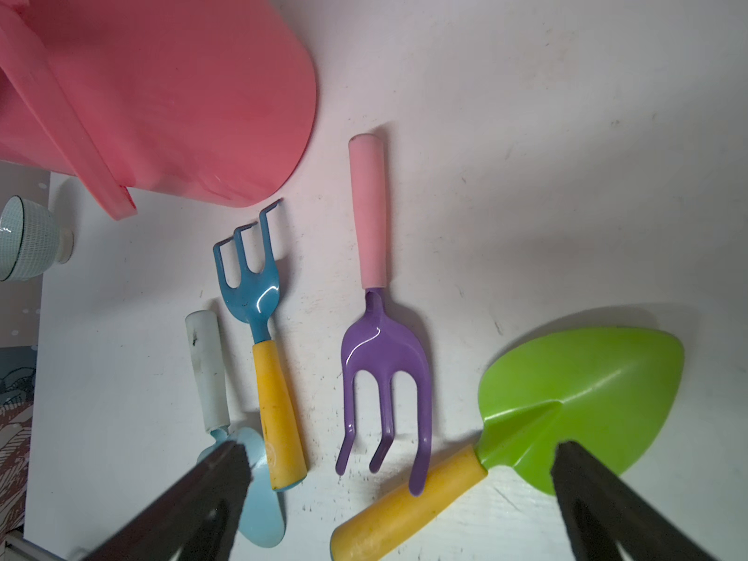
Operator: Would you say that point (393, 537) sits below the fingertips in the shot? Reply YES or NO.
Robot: YES
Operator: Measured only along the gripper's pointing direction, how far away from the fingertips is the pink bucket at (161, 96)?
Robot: roughly 12.9 centimeters
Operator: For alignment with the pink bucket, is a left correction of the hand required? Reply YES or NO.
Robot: YES
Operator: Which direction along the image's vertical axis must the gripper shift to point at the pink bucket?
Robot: up
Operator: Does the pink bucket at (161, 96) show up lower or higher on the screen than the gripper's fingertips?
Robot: higher
